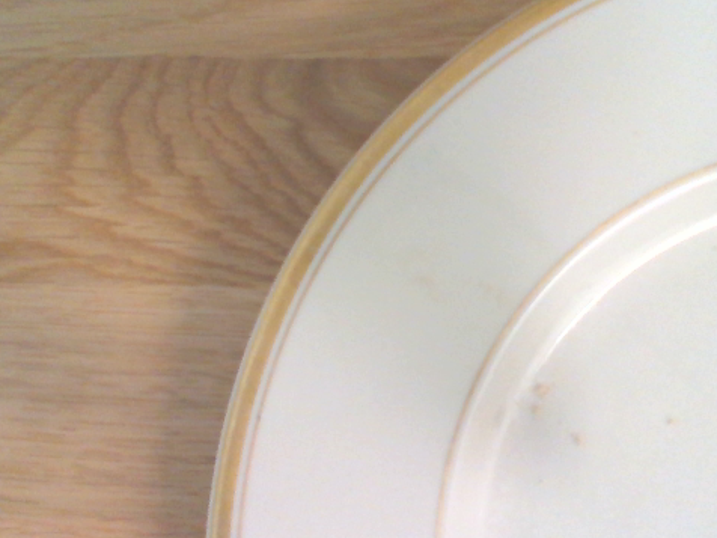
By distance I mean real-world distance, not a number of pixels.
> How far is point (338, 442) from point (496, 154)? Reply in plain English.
Point (338, 442) and point (496, 154) are 2.5 in apart.
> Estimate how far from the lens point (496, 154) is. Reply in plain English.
In camera coordinates, point (496, 154) has a depth of 7.0 in.
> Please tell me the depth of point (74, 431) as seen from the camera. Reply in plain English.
In camera coordinates, point (74, 431) has a depth of 7.8 in.
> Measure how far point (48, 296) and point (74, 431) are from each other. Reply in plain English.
The segment joining point (48, 296) and point (74, 431) has a length of 1.2 in.
